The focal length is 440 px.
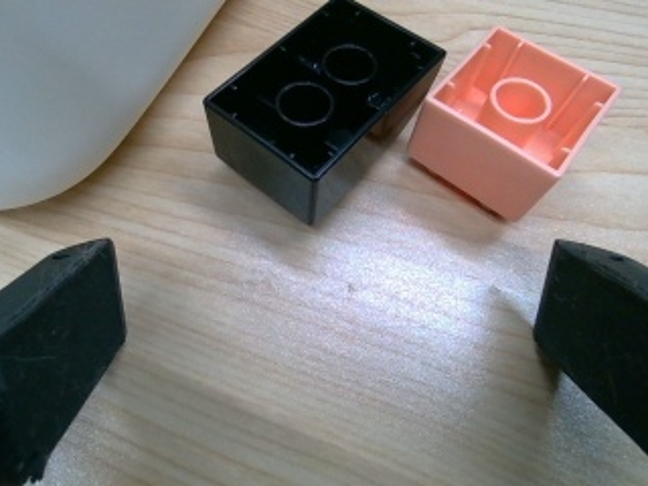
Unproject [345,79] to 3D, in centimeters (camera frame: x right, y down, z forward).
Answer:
(0.5, -4.1, 11.0)

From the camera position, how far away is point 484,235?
11.0 centimetres

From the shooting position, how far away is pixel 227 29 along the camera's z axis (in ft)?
0.45

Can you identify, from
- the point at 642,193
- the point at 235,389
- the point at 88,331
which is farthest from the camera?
the point at 642,193

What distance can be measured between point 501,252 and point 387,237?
0.03 meters

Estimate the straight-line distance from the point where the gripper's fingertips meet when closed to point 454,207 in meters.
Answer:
0.04

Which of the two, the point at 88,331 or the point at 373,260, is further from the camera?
the point at 373,260

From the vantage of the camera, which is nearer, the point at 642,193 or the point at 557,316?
the point at 557,316

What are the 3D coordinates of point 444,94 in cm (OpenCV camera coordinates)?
(2.7, -3.3, 10.0)

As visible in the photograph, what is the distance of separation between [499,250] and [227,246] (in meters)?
0.07

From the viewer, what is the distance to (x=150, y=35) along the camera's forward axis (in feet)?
0.32

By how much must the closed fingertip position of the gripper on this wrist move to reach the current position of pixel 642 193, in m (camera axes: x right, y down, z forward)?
(0.081, -0.019, 0.006)

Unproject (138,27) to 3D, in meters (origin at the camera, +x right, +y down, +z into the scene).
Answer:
(-0.040, -0.047, 0.093)

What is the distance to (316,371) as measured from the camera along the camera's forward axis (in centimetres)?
9.3

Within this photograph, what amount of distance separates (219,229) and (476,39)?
10.1 centimetres

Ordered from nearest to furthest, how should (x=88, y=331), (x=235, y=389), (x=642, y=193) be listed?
(x=88, y=331), (x=235, y=389), (x=642, y=193)

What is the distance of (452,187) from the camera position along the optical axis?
0.12m

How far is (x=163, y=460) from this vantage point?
8.4 centimetres

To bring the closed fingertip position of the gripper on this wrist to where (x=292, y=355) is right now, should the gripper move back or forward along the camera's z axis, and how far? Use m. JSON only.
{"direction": "back", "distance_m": 0.018}

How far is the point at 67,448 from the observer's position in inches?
3.27

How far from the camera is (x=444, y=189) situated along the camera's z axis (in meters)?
0.12

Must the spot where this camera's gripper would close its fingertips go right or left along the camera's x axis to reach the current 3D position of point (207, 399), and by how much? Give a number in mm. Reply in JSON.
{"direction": "left", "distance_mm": 25}

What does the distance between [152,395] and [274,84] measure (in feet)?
0.24

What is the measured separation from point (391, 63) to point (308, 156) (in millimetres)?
34

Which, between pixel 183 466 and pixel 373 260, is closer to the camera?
pixel 183 466

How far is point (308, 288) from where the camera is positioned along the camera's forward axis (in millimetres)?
101
